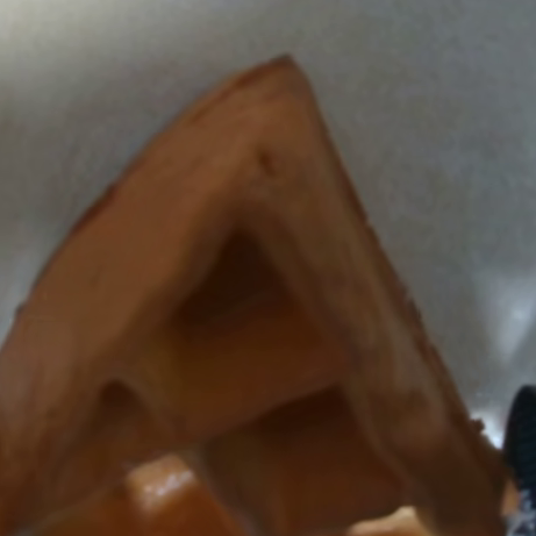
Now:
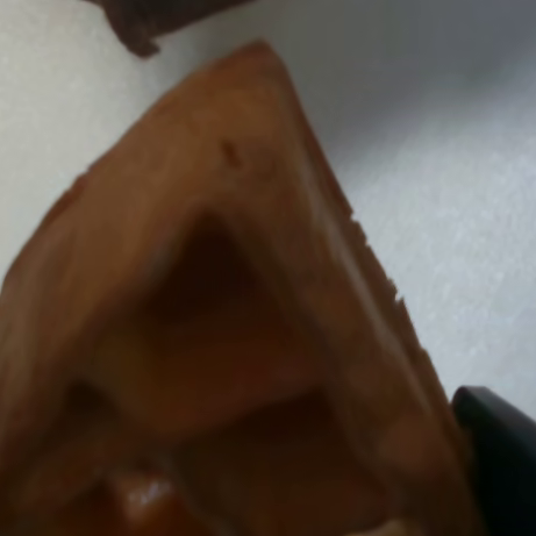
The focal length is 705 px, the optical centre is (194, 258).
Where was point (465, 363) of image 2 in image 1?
out of view
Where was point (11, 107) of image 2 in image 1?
out of view
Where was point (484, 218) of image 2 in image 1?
out of view
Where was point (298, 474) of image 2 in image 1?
moved
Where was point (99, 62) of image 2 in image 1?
out of view
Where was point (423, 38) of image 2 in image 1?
out of view
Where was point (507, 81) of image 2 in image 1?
out of view
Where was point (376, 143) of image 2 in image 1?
out of view
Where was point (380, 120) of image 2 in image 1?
out of view
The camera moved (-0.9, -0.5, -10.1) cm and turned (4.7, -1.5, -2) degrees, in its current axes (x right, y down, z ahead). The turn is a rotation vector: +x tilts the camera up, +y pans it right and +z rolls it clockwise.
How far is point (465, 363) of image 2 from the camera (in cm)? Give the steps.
In image 1: out of view, so can't triangulate
Depth by eye ≈ 21.6 cm
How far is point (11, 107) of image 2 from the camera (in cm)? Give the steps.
In image 1: out of view, so can't triangulate
Depth by eye ≈ 18.0 cm
